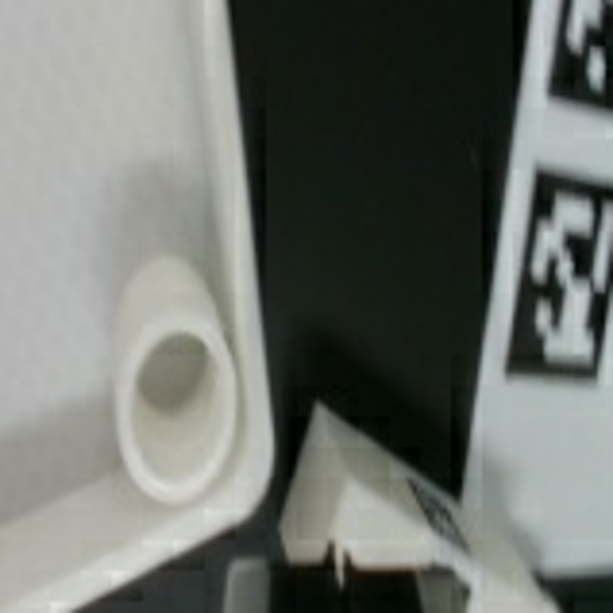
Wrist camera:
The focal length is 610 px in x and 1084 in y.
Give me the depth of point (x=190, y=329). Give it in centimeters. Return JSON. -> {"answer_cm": 16.6}
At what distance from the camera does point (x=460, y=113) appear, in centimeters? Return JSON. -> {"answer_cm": 21.6}
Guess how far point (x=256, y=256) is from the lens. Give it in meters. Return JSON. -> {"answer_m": 0.201}
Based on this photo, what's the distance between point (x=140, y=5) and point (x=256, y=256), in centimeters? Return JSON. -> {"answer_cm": 5.7}
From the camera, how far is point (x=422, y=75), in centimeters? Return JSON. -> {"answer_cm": 20.8}
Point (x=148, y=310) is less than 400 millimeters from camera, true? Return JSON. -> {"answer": true}
